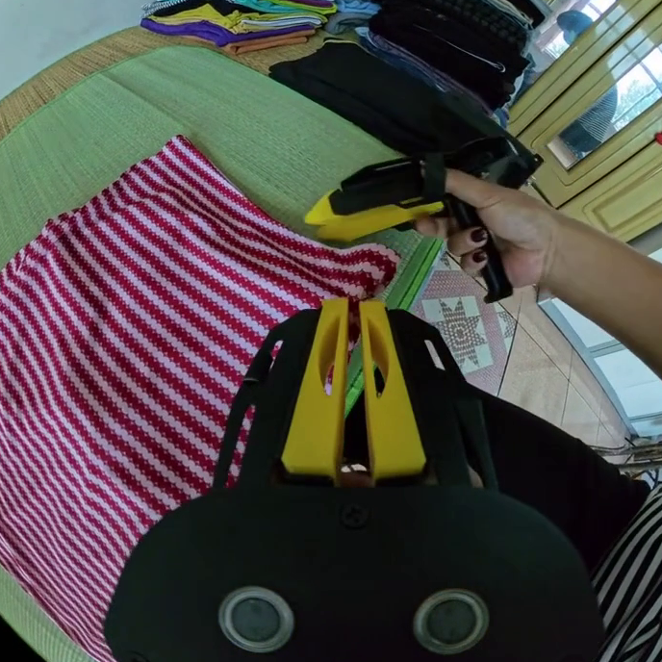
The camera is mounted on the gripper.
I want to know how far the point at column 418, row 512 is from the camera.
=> 0.048 m
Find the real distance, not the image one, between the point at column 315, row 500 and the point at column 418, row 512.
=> 0.022 m
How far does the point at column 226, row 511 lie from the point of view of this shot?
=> 0.051 m
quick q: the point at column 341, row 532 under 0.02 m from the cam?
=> No
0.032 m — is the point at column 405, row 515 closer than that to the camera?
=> No
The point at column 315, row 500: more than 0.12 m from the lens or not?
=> No
